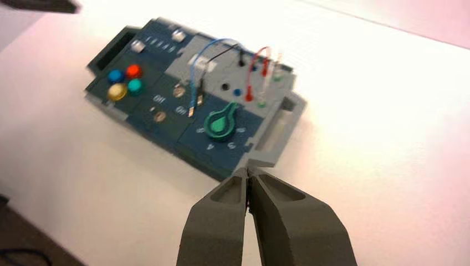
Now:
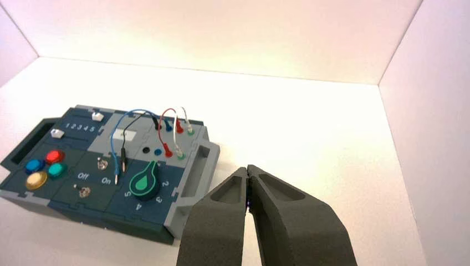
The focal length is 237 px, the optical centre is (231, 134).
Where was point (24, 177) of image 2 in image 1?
[106, 86]
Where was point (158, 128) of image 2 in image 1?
[241, 64]
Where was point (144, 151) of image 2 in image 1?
[223, 87]
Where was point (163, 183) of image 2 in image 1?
[238, 129]
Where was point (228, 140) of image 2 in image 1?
[311, 94]
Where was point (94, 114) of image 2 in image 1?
[176, 32]
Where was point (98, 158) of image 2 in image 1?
[177, 84]
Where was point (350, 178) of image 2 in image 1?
[447, 179]
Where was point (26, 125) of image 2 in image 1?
[107, 28]
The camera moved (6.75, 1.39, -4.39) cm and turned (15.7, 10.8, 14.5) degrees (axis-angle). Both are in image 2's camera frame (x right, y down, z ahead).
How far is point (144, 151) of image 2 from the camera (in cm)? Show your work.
Same point in image 1: (223, 87)
Lens distortion: small
Corrected for the turn = (223, 87) rotated by (-15.7, -10.8, -14.5) degrees = (175, 161)
Disparity in x = 175 − 144 = 31 px
Pixels from centre = 175 − 231 = -56 px
Depth = (focal length × move right − pixels from centre × move ahead) ÷ disparity = (237 × 6.75 − (-56) × (-4.39)) ÷ 31 = (1599.75 − 245.84) ÷ 31 = 1353.91 ÷ 31 = 43.7 cm
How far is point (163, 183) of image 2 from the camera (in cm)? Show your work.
Same point in image 1: (238, 129)
Lens distortion: small
Corrected for the turn = (238, 129) rotated by (-15.7, -10.8, -14.5) degrees = (200, 199)
Disparity in x = 200 − 163 = 37 px
Pixels from centre = 200 − 231 = -31 px
Depth = (focal length × move right − pixels from centre × move ahead) ÷ disparity = (237 × 6.75 − (-31) × (-4.39)) ÷ 37 = (1599.75 − 136.09) ÷ 37 = 1463.66 ÷ 37 = 39.6 cm
